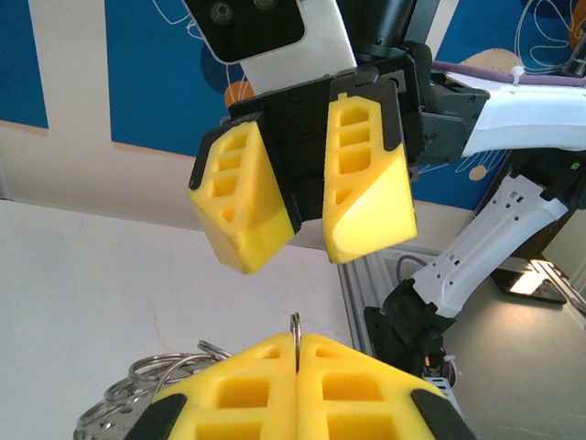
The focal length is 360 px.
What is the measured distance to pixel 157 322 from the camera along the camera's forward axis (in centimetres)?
53.5

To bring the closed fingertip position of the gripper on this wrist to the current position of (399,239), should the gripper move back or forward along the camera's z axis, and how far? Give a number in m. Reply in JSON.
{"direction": "forward", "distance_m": 0.027}

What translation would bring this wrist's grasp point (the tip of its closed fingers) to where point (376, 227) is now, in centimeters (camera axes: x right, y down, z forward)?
(2.4, -3.2, 1.8)

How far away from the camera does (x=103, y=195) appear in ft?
2.437

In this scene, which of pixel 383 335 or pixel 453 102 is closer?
pixel 453 102

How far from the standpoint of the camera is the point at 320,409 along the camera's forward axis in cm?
5.9

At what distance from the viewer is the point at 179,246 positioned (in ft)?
2.216

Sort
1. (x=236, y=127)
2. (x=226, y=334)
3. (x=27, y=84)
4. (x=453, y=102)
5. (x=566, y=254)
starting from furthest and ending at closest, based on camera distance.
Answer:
(x=566, y=254) > (x=27, y=84) > (x=226, y=334) > (x=453, y=102) > (x=236, y=127)

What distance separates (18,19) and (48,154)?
231 millimetres

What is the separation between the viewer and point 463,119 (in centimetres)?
26.6

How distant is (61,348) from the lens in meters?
0.470

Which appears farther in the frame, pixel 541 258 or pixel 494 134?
pixel 541 258

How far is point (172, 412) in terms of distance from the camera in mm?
58

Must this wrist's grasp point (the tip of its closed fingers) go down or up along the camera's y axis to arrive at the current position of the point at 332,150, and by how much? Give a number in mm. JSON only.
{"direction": "up", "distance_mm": 58}

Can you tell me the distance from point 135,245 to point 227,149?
572mm

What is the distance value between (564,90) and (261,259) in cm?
33.9

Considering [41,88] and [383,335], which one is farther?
[41,88]

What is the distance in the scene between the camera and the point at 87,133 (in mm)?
669

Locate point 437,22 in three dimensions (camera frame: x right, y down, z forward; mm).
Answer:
(235, -322, 584)

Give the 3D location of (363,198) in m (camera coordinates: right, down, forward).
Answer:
(0.021, -0.006, 0.106)

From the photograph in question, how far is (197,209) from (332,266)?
2.031 ft

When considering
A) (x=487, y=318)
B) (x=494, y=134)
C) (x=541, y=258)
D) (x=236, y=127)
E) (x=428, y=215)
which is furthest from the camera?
(x=541, y=258)

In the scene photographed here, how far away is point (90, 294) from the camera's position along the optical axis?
54.7 centimetres

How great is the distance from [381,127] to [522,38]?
65.9 cm

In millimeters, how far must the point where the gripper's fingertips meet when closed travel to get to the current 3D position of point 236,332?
488

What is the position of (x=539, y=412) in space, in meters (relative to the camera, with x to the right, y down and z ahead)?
(0.387, 0.304, 0.561)

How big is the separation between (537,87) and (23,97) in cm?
76.4
